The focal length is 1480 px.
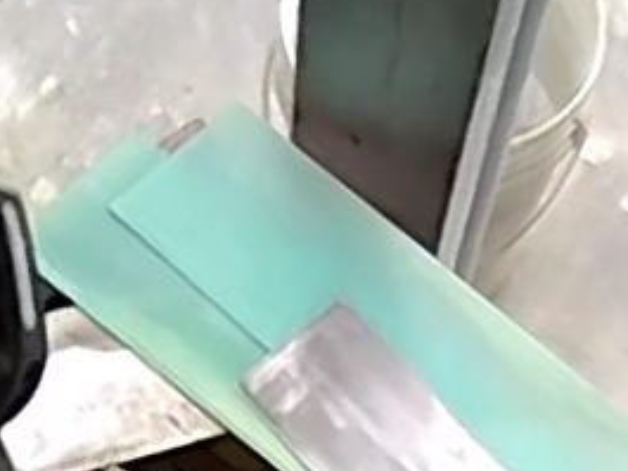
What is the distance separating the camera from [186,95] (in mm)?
1741

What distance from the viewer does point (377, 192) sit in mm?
840

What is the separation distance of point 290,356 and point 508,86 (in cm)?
25.1

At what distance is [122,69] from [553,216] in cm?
54.3

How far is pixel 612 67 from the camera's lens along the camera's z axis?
182.0 centimetres

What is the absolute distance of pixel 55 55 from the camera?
179.7 cm

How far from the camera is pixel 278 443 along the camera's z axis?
718 millimetres

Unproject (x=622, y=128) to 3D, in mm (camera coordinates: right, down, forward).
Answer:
(357, -123, 1775)

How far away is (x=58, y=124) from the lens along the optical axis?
1752 millimetres

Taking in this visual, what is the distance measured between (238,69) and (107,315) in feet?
3.605

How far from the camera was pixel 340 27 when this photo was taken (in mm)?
743

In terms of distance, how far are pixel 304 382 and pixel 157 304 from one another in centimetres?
8.7

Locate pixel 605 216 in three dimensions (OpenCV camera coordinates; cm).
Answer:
(32.3, -2.0, 169.0)

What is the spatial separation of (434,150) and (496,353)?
0.377ft

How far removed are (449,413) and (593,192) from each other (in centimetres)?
102.0

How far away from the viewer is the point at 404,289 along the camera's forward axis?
75.7cm

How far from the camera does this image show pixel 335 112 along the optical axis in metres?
0.800

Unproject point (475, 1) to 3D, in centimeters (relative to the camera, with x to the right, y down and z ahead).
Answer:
(7.2, -10.7, 69.0)
